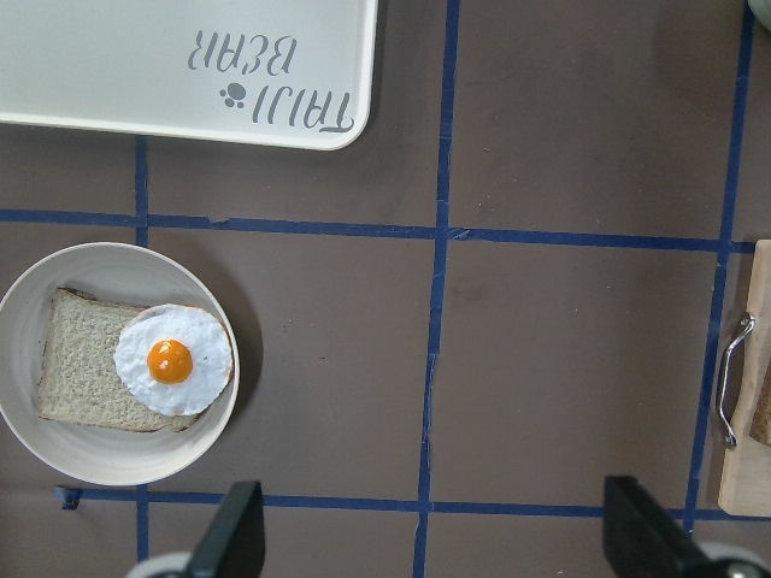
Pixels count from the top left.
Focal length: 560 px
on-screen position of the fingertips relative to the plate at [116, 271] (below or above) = below
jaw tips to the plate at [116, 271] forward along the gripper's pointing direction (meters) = 0.297
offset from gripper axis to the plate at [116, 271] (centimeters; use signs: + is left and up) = (23.2, 3.9)
